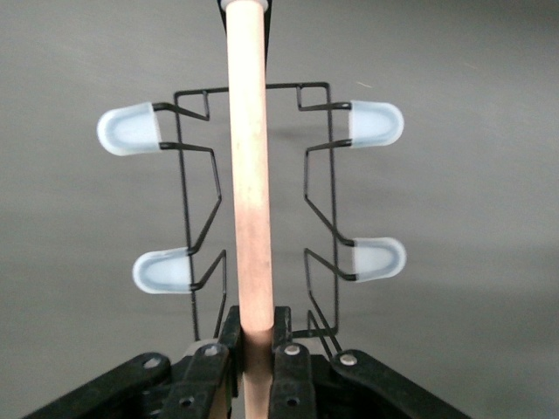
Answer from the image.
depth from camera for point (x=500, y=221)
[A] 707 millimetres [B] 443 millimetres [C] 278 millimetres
B
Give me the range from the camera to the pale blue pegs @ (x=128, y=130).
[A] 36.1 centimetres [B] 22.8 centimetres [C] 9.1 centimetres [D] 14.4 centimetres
D
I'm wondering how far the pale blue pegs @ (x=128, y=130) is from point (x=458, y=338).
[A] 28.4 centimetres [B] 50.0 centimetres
B
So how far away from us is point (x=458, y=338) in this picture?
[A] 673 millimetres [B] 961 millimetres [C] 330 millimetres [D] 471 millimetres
D
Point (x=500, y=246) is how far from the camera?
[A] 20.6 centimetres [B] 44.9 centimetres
B
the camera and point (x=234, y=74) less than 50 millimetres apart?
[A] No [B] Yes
A
